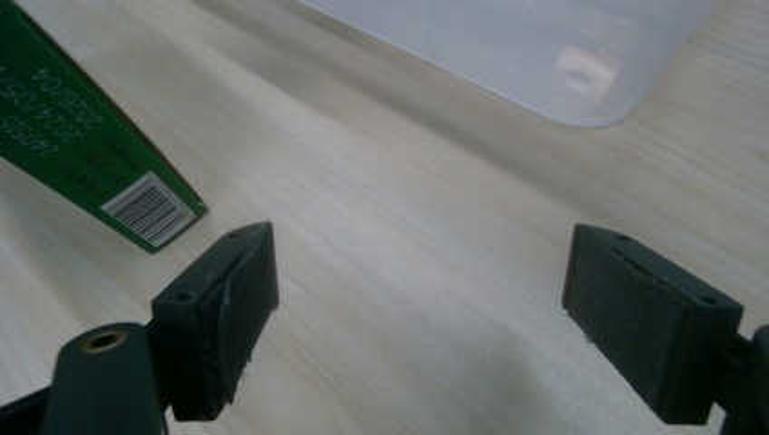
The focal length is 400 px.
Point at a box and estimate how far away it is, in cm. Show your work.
Position in the image: (73, 140)
Opposite edges: (32, 176), (108, 100)
Apparent size = sqrt((108 - 32)^2 + (176 - 100)^2) = 107 px
Physical size: about 2.9 cm
Distance = focal length * physical size / apparent size = 400 * 2.9 / 107 = 10.8 cm
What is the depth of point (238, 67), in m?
0.20
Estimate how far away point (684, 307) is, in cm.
6.4
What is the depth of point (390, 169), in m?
0.17
